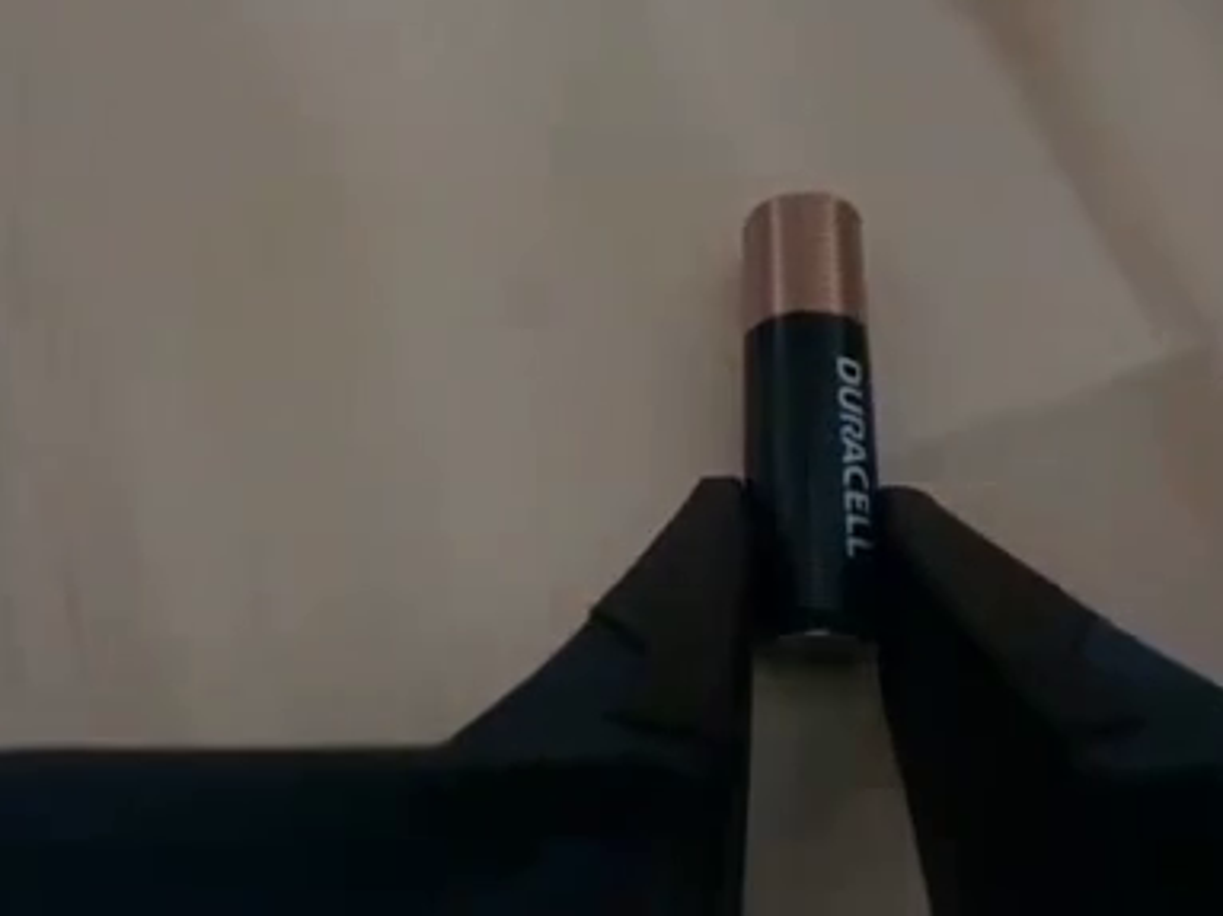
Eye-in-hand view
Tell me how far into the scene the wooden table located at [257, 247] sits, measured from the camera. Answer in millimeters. The camera is 120 millimeters from the wooden table located at [257, 247].
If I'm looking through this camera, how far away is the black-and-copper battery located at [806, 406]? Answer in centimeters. Looks like 10.4 centimeters.
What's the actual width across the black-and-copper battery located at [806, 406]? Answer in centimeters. I'd estimate 1.3 centimeters.
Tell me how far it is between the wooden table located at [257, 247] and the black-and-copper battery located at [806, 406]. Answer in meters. Somewhere around 0.067 meters.
